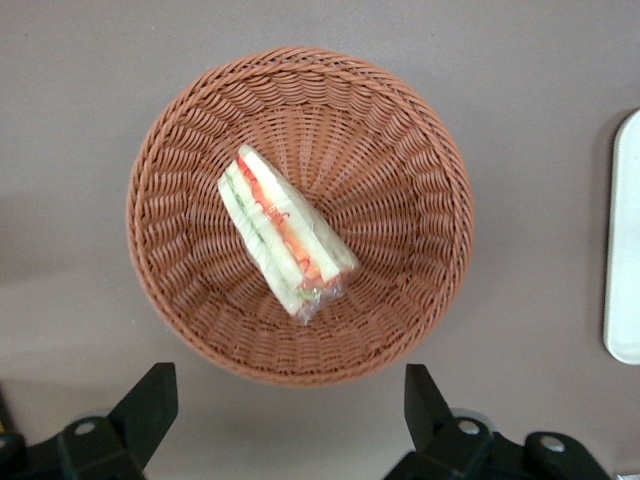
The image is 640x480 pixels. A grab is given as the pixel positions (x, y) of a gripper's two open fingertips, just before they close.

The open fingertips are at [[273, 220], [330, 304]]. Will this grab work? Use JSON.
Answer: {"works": false, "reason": "slips"}

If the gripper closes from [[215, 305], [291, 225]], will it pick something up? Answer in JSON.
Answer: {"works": false, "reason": "finger_hits_object"}

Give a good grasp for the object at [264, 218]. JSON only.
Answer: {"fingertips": [[252, 283], [325, 207]]}

